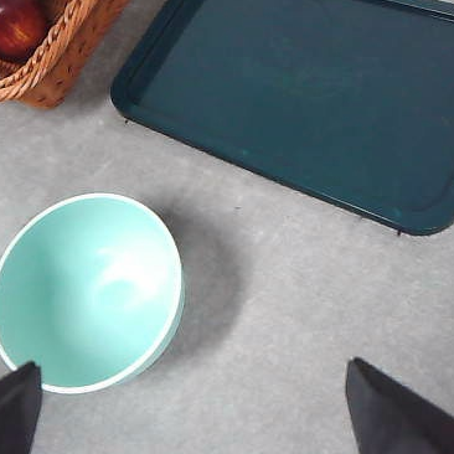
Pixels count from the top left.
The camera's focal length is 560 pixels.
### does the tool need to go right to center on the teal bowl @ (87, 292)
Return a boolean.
False

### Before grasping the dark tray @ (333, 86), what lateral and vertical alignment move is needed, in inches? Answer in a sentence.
That's 3.8 inches to the right and 1.3 inches up.

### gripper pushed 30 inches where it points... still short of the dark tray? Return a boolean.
False

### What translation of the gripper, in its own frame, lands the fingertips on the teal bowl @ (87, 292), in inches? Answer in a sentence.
The TCP reaches the teal bowl @ (87, 292) after a tool-frame translation of 2.9 inches to the left, 3.8 inches down and 9.5 inches forward.

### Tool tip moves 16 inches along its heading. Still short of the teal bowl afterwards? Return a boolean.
False

